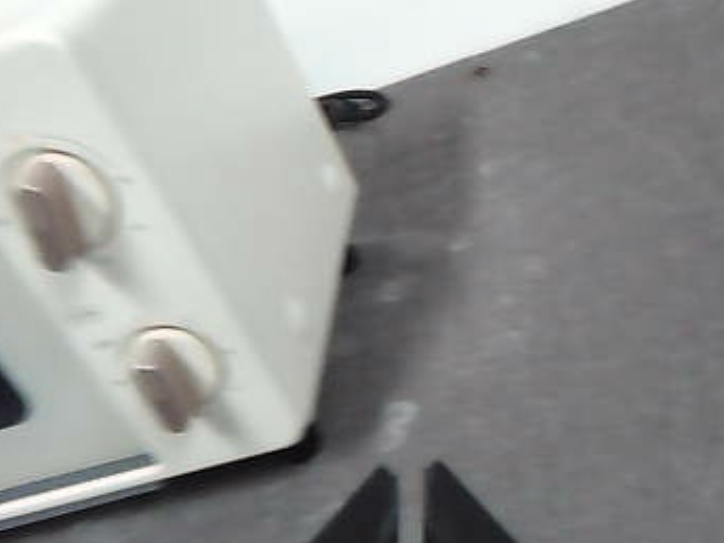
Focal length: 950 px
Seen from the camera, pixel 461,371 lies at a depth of 16in.
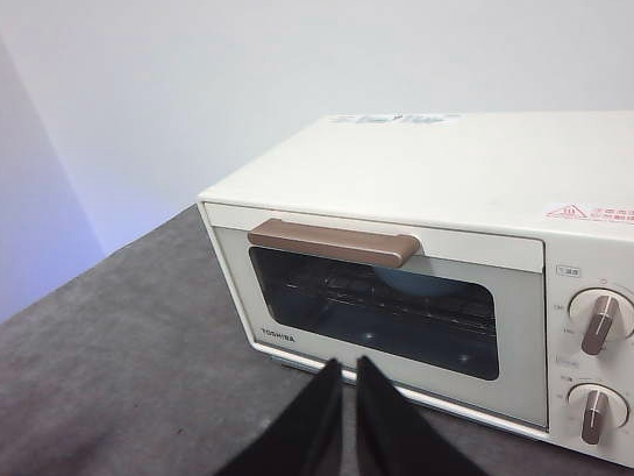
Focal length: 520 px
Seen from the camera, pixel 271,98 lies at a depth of 33in.
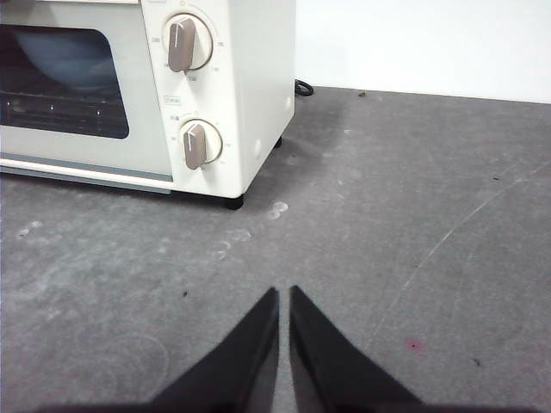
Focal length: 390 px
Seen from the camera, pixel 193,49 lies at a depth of 11in.
